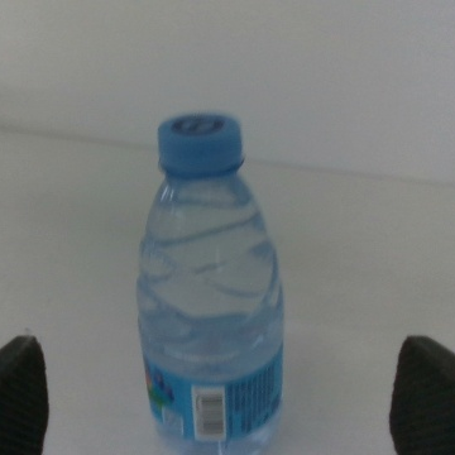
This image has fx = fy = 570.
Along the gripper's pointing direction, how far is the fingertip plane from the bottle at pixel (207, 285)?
I'd say 10.1cm.
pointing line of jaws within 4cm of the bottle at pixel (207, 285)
Yes.
